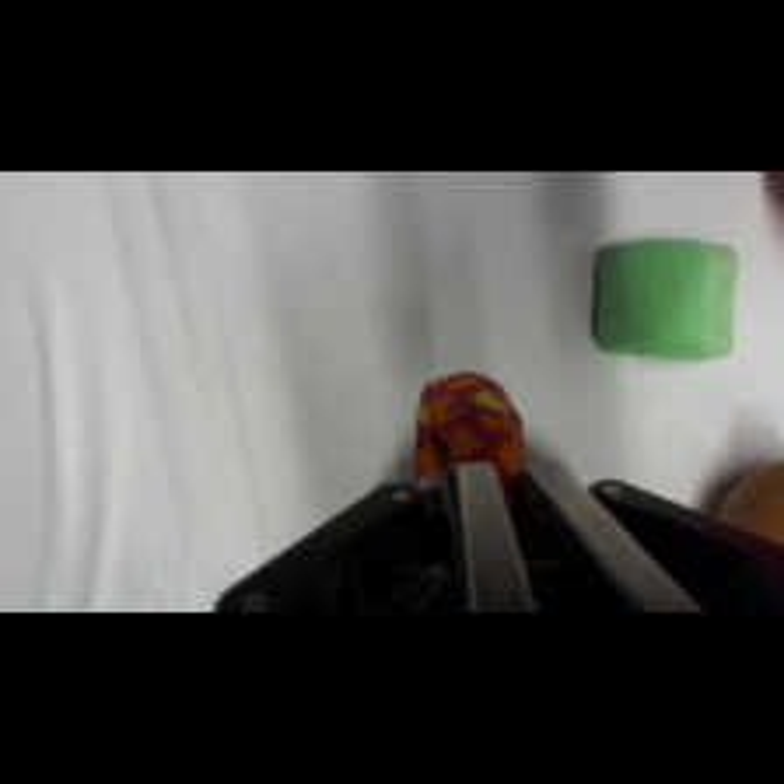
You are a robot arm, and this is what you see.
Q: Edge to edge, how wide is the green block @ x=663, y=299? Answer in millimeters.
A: 99 millimeters
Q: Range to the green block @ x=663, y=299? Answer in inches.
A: 11.5 inches
